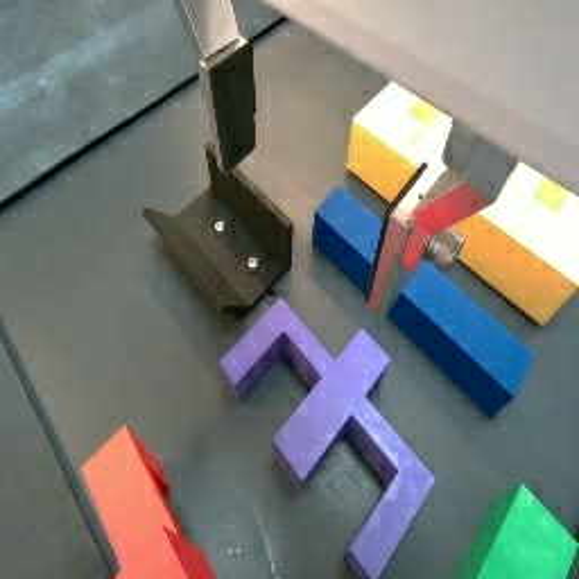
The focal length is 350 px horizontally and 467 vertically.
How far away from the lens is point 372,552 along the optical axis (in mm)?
223

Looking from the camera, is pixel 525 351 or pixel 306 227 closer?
pixel 525 351

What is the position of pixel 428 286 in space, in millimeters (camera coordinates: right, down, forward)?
(125, -2, 301)

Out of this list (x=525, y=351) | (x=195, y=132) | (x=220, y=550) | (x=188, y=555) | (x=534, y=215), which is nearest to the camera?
(x=188, y=555)

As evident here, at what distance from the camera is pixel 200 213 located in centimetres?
37.9

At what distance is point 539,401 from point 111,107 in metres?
0.516

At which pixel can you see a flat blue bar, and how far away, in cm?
(430,295), 29.7 cm

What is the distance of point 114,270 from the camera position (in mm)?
357

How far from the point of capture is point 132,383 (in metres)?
0.305

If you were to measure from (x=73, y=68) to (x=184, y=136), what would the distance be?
137 millimetres

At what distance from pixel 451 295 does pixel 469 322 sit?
0.072 ft

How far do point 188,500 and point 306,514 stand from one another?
0.089m

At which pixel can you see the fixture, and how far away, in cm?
[229,245], 36.1 cm

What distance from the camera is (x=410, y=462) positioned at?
0.807ft

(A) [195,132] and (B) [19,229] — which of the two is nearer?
(B) [19,229]

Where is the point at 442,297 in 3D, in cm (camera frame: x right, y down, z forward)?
(13.4, 0.5, 29.6)

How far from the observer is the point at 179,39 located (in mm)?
477

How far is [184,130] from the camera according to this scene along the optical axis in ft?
1.473

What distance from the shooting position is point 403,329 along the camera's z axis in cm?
32.3
